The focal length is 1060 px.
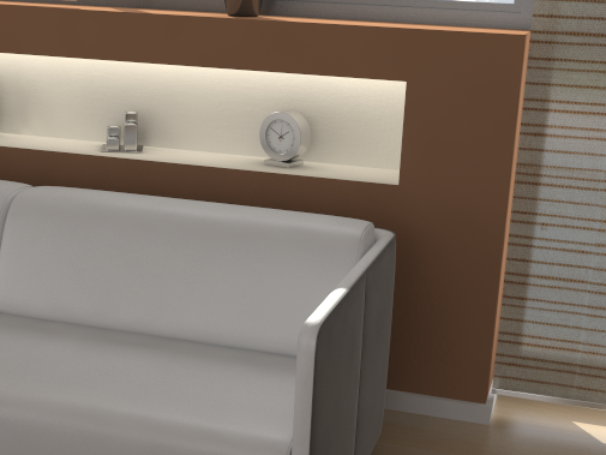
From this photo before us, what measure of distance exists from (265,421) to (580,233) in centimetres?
134

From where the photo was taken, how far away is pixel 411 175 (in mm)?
3267

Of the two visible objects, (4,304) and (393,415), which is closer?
(4,304)

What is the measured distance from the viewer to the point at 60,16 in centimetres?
346

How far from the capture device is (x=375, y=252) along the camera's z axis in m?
2.76

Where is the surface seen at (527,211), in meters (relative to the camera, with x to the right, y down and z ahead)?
(0.68, -0.05, 3.28)

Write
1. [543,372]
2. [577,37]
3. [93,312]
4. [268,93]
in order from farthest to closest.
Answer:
[268,93] > [543,372] > [577,37] > [93,312]

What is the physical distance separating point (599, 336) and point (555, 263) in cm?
27

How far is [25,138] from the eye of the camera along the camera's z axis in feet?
12.5

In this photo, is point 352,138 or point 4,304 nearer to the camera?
point 4,304

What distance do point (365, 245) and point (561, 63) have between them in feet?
2.80

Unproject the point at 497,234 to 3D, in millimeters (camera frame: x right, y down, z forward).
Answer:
(586, 23, 3234)

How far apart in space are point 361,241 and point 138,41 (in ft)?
3.61

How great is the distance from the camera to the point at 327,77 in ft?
11.6

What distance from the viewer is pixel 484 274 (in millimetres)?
3272

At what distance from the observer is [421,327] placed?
3361 millimetres

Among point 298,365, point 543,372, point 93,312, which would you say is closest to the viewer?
point 298,365

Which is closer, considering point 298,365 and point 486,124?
point 298,365

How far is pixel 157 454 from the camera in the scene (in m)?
2.32

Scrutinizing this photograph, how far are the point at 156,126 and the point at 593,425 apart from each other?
5.81 ft

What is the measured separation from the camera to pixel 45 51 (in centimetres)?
350

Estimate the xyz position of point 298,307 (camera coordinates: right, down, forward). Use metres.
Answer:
(-0.01, 0.21, 2.79)

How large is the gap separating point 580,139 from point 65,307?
1579mm
